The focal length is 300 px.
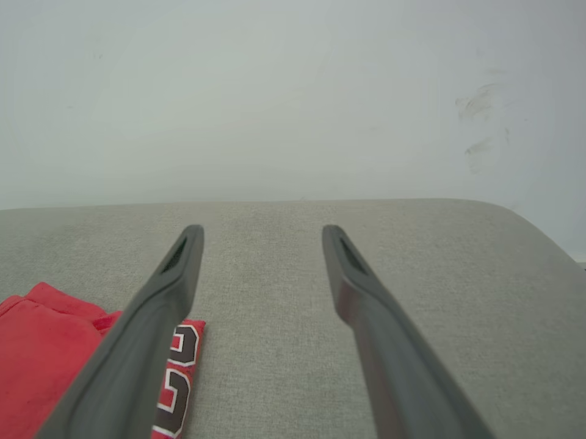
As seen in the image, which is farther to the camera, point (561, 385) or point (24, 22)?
point (24, 22)

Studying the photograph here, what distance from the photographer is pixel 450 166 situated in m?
0.663

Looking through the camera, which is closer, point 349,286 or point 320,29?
point 349,286

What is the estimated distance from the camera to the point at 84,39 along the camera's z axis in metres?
0.532

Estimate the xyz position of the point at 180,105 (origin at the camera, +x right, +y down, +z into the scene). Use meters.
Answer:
(-0.234, -0.240, 0.598)

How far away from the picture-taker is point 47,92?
0.585 meters

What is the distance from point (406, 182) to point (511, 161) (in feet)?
0.676

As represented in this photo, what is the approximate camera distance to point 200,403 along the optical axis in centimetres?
22.7

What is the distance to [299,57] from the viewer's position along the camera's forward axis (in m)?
0.553

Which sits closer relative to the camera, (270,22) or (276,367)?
(276,367)

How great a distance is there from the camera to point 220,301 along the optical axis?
0.308m

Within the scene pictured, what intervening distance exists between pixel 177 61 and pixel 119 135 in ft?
0.719

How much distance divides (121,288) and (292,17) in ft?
1.702

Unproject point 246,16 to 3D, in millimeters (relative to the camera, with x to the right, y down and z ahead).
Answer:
(-83, -364, 518)

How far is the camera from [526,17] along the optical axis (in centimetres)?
51.8

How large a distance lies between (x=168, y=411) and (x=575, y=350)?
33.9 cm

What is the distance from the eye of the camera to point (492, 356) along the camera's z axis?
26.7cm

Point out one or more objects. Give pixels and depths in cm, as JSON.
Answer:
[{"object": "garment", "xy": [3, 360], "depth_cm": 21.0}]
